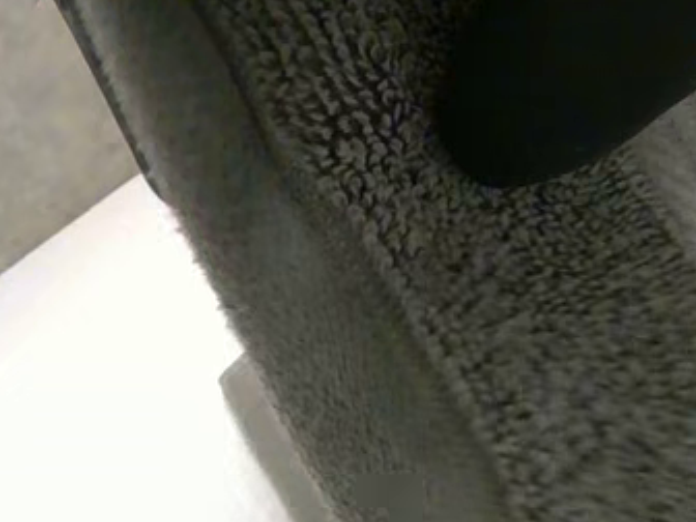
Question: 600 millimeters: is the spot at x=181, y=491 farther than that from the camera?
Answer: no

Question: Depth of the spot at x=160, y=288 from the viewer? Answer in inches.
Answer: around 19 inches

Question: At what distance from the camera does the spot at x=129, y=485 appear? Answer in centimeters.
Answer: around 36 centimeters

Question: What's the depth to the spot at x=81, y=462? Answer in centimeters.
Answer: around 39 centimeters

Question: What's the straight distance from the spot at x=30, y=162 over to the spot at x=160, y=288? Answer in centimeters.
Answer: around 22 centimeters

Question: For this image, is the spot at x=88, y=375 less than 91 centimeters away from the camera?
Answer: yes

